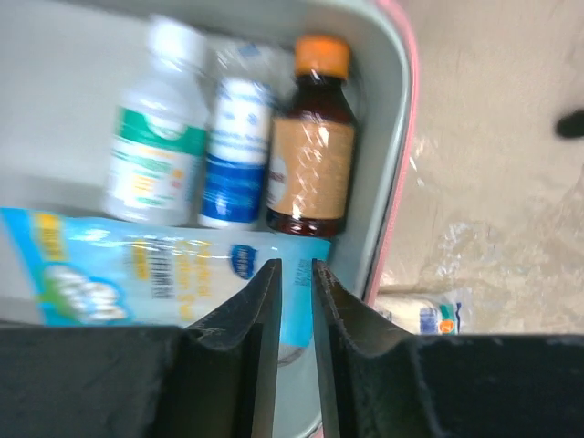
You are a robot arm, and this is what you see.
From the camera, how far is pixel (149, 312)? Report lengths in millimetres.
219
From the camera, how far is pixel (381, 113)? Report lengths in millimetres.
166
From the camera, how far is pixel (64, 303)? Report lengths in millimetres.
216
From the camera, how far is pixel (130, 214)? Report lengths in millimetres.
180
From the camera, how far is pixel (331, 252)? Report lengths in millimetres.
210
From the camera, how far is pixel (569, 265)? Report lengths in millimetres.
255
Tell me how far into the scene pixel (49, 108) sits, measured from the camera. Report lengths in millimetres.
212
